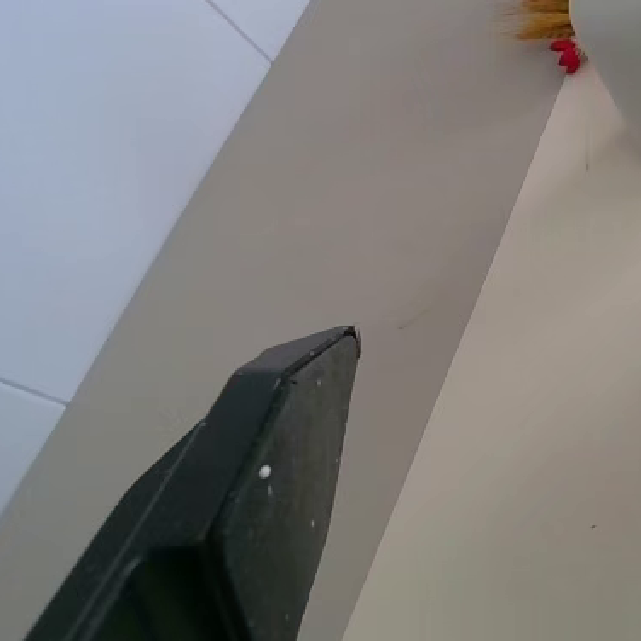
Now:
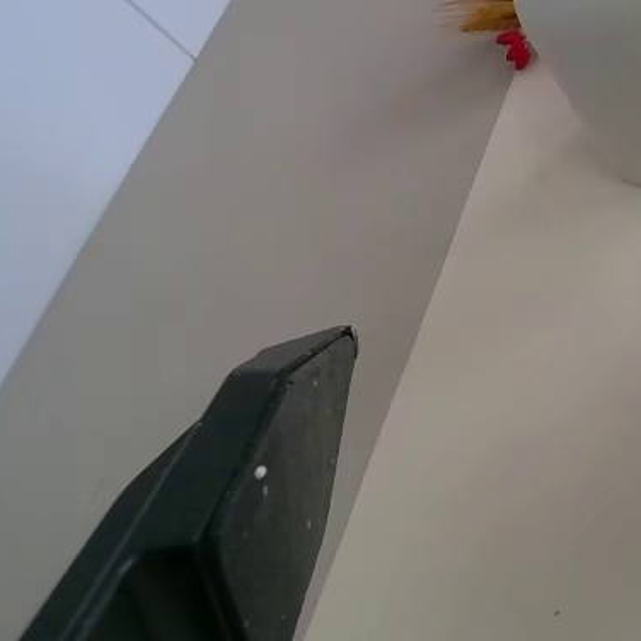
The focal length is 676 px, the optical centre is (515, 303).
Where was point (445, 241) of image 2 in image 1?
[501, 223]
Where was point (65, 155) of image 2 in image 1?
[158, 146]
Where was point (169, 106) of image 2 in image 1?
[248, 103]
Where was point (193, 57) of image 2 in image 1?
[271, 60]
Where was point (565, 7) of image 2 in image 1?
[613, 21]
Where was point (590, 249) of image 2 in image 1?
[629, 230]
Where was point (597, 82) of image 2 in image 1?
[638, 84]
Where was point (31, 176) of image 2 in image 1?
[129, 163]
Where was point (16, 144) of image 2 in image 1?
[117, 134]
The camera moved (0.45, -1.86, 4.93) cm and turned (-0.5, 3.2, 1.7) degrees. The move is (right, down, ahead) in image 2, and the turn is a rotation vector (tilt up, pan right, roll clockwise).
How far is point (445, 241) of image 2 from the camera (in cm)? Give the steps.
In image 1: (501, 223)
Lens distortion: small
With the camera's turn undone = (501, 223) rotated by (0.5, -3.2, -1.7) degrees = (461, 218)
Shift in y = 218 - 241 = -23 px
Pixels from centre = 218 - 303 = -85 px
Depth = (focal length · move down - pixels from centre · move ahead) / shift = (676 · (-1.86) - (-85) · 4.93) / (-23) = (-1257.36 - (-419.05)) / (-23) = -838.31 / (-23) = 36.4 cm
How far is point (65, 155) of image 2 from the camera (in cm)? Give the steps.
In image 1: (158, 146)
Lens distortion: too large to triangulate
Depth by eye ≈ 58.6 cm
